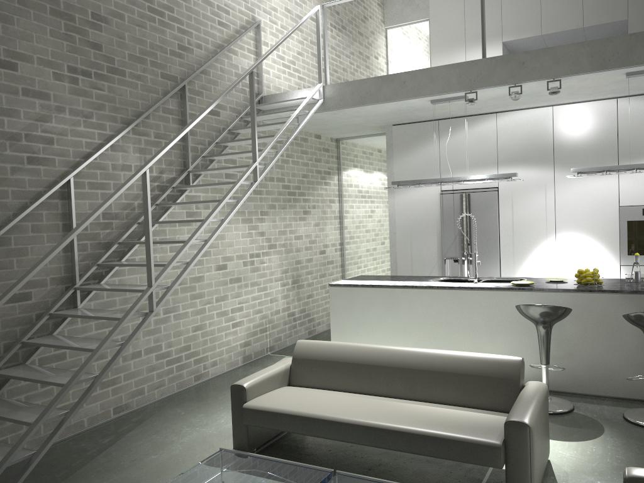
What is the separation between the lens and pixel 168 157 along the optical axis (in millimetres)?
5646

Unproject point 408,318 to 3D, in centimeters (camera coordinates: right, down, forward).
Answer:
(91, 81, 587)

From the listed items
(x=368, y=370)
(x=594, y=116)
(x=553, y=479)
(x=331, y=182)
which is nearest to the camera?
(x=553, y=479)

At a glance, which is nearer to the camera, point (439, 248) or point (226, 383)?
point (226, 383)

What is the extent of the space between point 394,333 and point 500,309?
1156 mm

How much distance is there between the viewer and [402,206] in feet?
25.7

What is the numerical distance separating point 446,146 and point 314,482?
5404mm

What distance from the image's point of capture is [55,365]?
4.49 meters

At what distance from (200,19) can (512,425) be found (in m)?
5.17

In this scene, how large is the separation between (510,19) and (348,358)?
7097mm

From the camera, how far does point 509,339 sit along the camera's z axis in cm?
540

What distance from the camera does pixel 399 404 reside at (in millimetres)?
3857

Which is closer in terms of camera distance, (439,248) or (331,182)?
(439,248)

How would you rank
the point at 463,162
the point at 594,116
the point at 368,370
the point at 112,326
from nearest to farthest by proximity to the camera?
the point at 368,370 < the point at 112,326 < the point at 594,116 < the point at 463,162

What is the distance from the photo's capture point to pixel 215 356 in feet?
20.5

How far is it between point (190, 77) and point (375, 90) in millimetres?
2038

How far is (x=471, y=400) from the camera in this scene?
3830 millimetres

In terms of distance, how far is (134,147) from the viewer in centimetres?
526

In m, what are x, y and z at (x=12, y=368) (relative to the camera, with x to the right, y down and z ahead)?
(-2.26, 0.93, 4.08)

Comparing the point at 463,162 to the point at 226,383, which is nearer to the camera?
the point at 226,383

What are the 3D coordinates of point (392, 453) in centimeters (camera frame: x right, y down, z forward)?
(51, 153, 403)

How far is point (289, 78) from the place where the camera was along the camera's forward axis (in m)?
7.74

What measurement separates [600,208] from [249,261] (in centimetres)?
427
